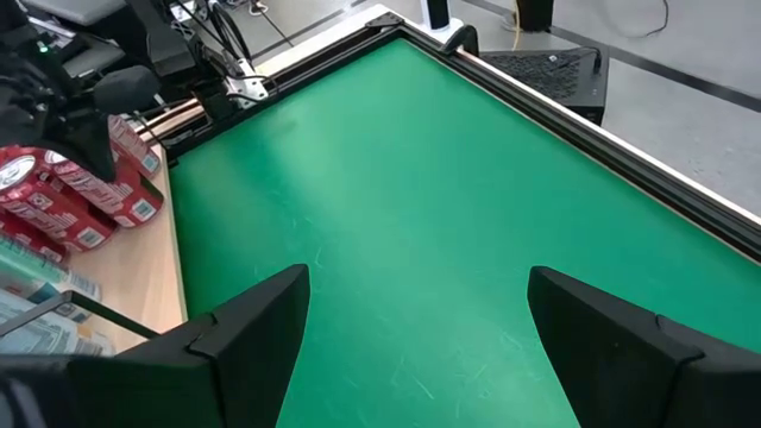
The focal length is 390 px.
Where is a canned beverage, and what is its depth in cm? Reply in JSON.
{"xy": [49, 206], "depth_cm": 43.0}
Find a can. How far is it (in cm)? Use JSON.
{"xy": [127, 197], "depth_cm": 47.1}
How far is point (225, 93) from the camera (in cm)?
67.2
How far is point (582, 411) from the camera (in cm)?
8.3
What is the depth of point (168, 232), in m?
0.487
